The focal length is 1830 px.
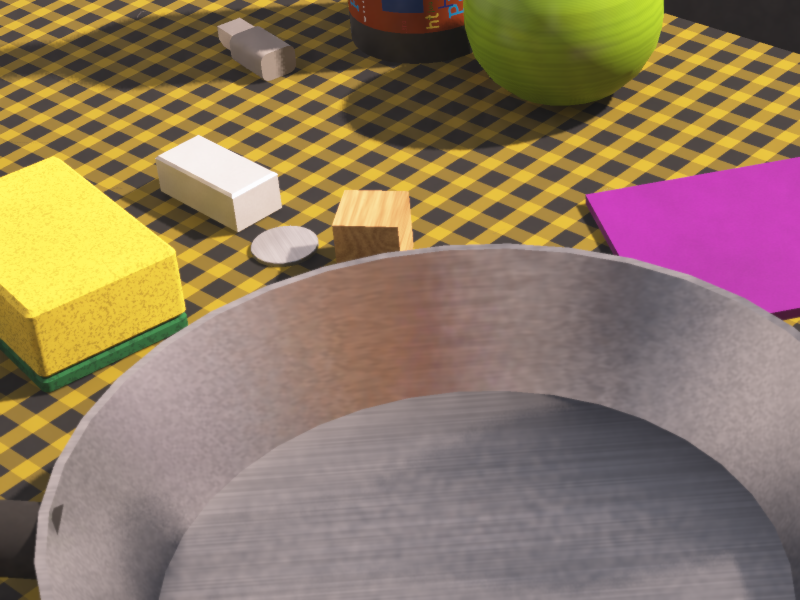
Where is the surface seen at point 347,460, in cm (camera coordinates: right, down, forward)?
(-1.7, 5.2, 58.6)

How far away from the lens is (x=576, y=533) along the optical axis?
0.55 meters

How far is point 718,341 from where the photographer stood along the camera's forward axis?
0.57 m

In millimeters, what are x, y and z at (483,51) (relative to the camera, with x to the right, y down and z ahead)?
(34, -102, 747)

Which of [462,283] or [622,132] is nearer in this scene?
[462,283]

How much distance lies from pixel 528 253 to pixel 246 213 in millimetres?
147

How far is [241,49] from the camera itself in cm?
81.4

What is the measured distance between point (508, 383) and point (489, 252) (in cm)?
4.4

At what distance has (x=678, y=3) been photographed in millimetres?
1091

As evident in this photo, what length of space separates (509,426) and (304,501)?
7.3cm

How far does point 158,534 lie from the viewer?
1.817 feet

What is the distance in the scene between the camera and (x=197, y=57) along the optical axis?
0.83m

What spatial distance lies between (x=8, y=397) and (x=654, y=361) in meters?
0.22

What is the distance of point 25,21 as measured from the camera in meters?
0.88

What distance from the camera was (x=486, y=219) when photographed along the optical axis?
704 mm

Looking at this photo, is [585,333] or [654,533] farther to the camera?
[585,333]

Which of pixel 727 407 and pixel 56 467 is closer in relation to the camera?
pixel 56 467

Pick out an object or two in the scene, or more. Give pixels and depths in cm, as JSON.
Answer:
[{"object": "sponge", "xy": [78, 277], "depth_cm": 63.0}, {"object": "block", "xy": [372, 224], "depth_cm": 66.2}]
